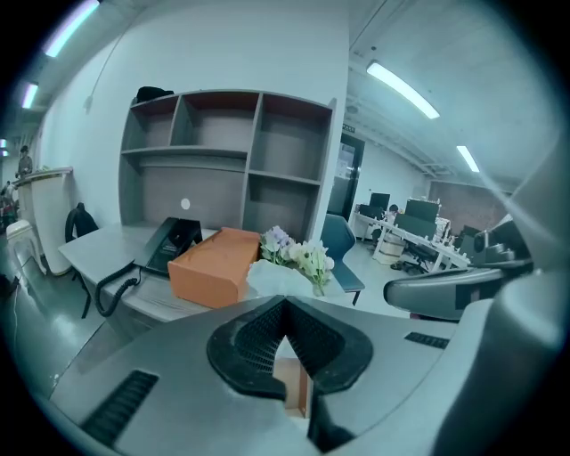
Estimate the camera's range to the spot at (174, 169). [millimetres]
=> 473
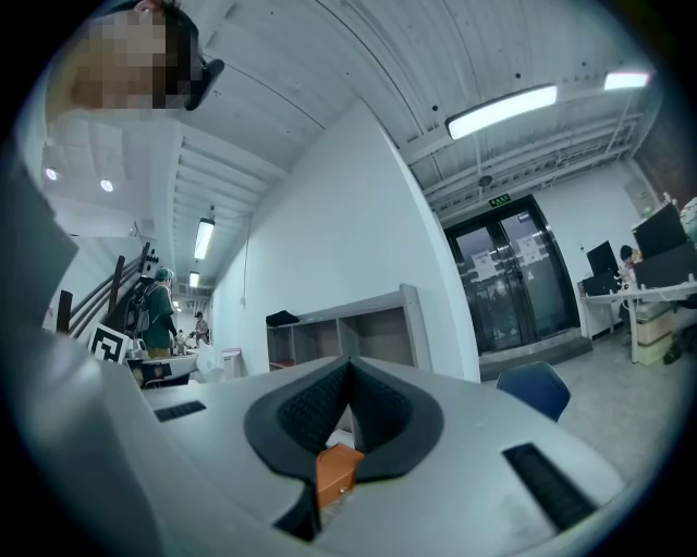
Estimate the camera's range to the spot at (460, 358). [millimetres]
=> 397
